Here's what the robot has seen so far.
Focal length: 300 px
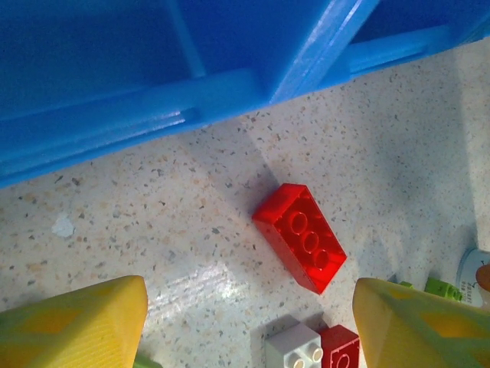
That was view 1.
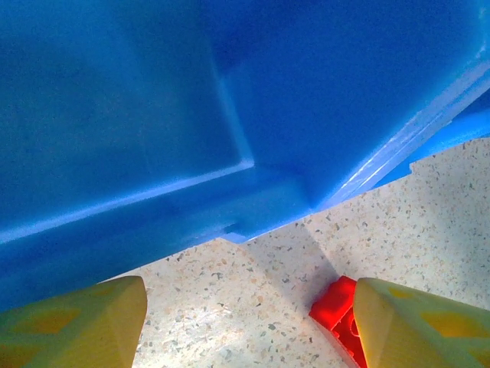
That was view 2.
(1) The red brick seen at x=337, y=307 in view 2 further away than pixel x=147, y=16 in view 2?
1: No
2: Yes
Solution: 2
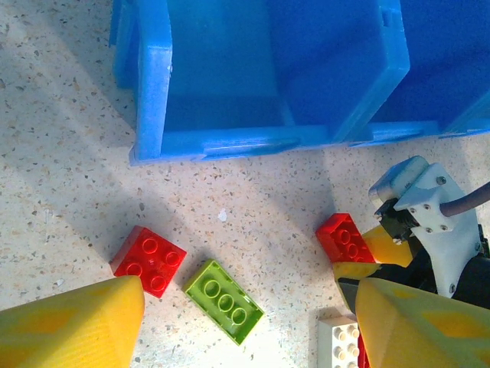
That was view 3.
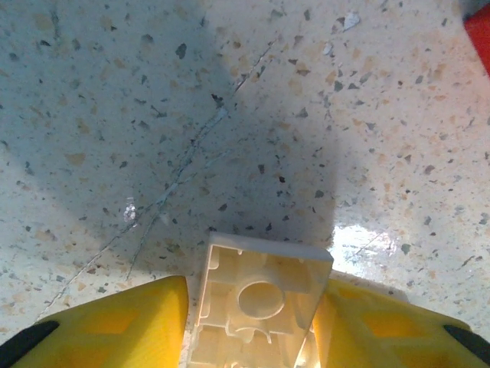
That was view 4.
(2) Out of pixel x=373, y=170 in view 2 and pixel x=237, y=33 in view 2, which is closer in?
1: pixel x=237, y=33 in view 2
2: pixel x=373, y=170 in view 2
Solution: 2
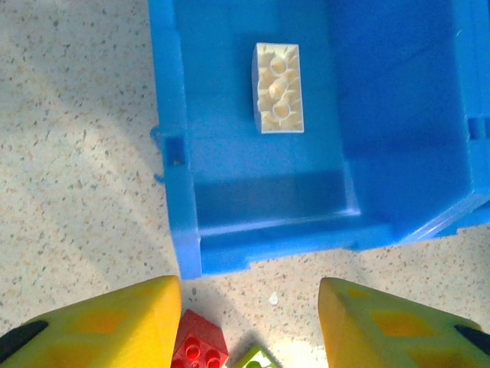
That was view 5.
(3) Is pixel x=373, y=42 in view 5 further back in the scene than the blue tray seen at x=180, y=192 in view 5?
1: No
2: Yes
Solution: 2
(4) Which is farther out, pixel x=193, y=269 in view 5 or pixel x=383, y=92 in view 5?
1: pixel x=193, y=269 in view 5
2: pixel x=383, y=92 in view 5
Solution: 2
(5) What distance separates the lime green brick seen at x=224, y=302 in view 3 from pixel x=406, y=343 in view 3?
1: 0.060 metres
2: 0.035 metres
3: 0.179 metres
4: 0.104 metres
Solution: 3
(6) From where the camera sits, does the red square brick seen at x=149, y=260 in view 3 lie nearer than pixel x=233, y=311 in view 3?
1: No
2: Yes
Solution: 2
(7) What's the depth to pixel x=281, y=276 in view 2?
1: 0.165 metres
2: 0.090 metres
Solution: 1
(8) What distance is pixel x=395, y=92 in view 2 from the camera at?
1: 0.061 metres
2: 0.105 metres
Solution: 1
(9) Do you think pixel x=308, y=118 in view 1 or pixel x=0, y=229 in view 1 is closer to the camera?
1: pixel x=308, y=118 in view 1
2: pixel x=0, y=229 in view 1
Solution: 2
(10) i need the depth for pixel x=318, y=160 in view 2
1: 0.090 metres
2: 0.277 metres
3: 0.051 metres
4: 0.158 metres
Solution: 1
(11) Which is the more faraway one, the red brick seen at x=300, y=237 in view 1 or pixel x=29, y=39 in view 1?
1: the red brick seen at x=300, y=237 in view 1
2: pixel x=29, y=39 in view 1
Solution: 1
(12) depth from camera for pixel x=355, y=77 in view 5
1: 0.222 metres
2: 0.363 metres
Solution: 1
